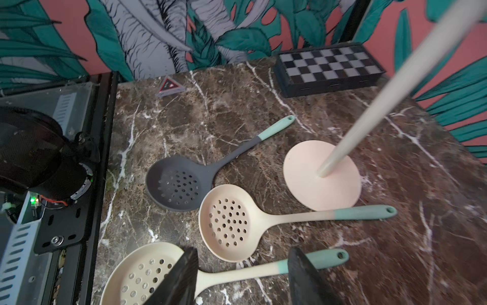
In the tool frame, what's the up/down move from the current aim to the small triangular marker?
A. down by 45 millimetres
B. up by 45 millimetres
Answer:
B
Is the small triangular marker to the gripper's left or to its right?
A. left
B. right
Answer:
A
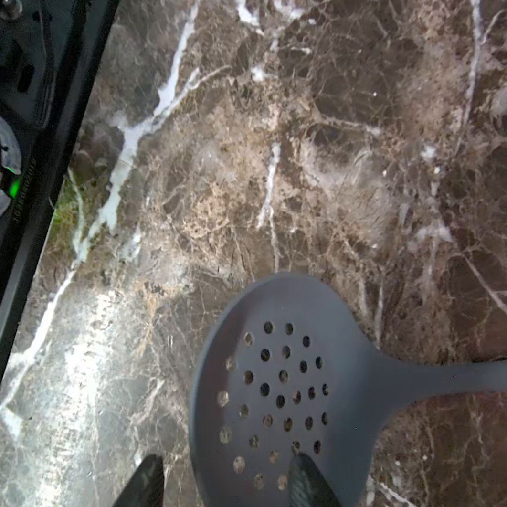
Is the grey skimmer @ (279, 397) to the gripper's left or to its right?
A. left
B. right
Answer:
B
